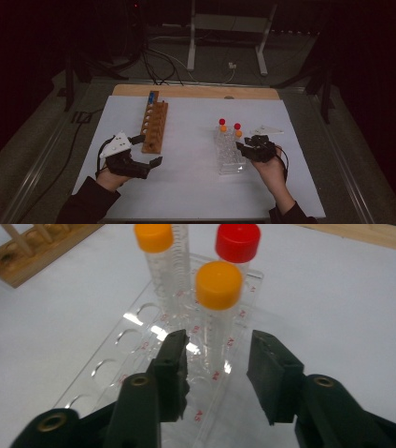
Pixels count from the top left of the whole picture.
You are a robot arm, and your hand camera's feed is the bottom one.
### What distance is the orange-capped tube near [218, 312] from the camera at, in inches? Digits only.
3.8

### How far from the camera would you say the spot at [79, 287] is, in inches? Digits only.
10.2

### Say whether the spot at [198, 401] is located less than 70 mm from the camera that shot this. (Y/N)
N

